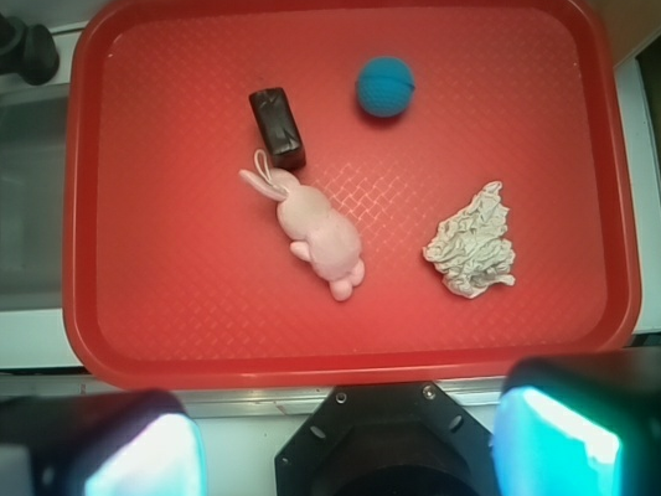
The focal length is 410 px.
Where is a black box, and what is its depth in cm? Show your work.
Position in the image: (278, 128)
Endpoints: (260, 136), (296, 124)
Apparent size = √((296 − 260)² + (136 − 124)²) = 38 px
True size ≈ 2.4 cm
Distance = focal length × true size / apparent size = 410 × 2.4 / 38 = 25.9 cm
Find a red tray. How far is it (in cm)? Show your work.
Position in the image: (127, 329)
Endpoints: (66, 191), (625, 168)
Apparent size = √((625 − 66)² + (191 − 168)²) = 559 px
True size ≈ 40.6 cm
Distance = focal length × true size / apparent size = 410 × 40.6 / 559 = 29.8 cm
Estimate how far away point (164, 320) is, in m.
0.288
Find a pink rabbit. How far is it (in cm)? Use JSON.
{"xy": [314, 227], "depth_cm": 25.7}
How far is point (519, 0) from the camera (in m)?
0.308
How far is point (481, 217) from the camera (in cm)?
29.0
